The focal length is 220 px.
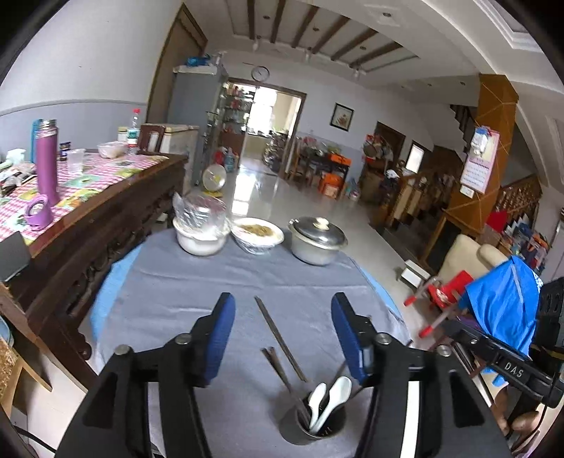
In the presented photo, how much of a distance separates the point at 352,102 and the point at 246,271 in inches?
197.83

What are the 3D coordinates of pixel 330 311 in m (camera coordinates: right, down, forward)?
(0.134, 0.192, 0.567)

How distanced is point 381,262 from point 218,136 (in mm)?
3791

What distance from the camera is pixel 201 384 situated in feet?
0.22

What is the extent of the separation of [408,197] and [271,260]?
3216 millimetres

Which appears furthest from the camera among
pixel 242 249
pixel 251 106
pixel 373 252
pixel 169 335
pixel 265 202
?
pixel 251 106

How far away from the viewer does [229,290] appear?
0.54 m

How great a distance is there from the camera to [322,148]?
4362 mm

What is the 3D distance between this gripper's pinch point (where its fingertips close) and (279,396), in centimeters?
31.9

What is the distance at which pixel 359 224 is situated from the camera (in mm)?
3315

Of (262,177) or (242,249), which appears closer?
(242,249)

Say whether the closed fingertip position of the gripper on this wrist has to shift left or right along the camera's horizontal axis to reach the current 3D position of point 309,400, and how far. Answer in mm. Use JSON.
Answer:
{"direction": "right", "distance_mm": 40}

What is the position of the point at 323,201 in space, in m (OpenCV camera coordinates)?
(0.776, -0.743, 3.916)

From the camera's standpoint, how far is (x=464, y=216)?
163.7cm

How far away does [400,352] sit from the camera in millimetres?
71

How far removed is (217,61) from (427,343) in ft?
12.70

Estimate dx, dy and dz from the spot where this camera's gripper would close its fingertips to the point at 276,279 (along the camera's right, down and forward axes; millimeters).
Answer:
(-14, 77, 505)

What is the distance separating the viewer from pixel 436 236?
6.565 ft

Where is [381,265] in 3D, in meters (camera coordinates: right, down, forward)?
(1.135, 0.266, 2.274)

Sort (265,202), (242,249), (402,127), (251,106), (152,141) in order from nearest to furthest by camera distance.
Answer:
1. (242,249)
2. (152,141)
3. (265,202)
4. (251,106)
5. (402,127)

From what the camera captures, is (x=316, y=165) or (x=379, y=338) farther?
(x=316, y=165)

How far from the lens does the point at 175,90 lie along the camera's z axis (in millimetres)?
2164

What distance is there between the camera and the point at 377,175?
14.940ft

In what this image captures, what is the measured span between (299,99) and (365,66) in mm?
1680

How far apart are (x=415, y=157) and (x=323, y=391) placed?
20.720 feet

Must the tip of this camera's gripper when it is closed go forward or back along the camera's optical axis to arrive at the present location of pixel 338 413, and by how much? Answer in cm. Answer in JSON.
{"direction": "forward", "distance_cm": 10.6}

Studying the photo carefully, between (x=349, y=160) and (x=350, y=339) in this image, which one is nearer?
(x=350, y=339)
